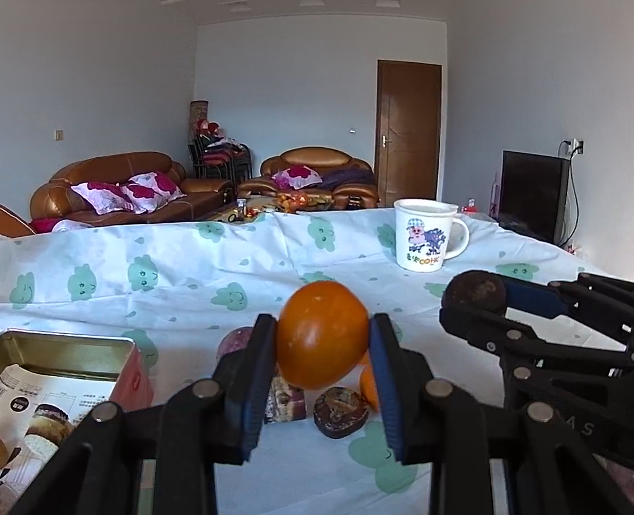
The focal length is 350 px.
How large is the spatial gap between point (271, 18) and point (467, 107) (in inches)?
113.85

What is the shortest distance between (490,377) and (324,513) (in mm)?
183

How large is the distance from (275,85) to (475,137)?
266.4 centimetres

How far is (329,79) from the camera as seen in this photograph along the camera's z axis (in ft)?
13.29

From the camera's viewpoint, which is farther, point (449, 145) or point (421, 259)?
point (449, 145)

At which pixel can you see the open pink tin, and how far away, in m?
(70, 347), 0.220 m

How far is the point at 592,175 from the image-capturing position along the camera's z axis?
4.028 ft

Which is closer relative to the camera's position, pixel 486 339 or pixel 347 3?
pixel 486 339

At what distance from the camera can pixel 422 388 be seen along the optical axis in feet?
0.26

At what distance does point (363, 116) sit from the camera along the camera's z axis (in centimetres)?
414.8

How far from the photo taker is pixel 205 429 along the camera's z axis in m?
0.07

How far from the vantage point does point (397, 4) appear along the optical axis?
3.27 metres

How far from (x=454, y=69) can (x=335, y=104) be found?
5.308 ft

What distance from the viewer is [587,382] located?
3.57 inches

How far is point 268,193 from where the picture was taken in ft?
11.33

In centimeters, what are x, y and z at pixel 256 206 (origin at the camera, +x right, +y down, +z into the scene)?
(-42.3, -35.5, 235.0)

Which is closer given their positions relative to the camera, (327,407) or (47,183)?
(327,407)

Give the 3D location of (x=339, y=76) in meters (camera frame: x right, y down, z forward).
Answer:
(0.287, -2.349, 4.025)
